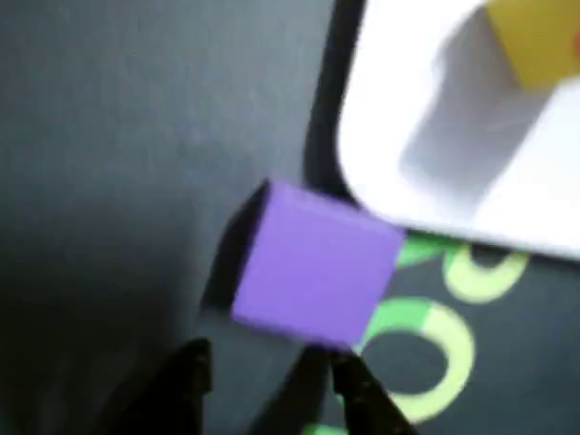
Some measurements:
Point (x=66, y=32) and point (x=506, y=326) differ in depth, and the closer of them is point (x=66, y=32).
Measured from the camera, point (x=85, y=66) is 83 millimetres away.
By my estimate, point (x=180, y=209) is 93 millimetres from the camera.
Point (x=50, y=130) sits 86 millimetres from the camera.
The distance between the camera and point (x=211, y=175) comes out to 92 millimetres.
By my estimate, point (x=434, y=71) is 93 millimetres from the camera.
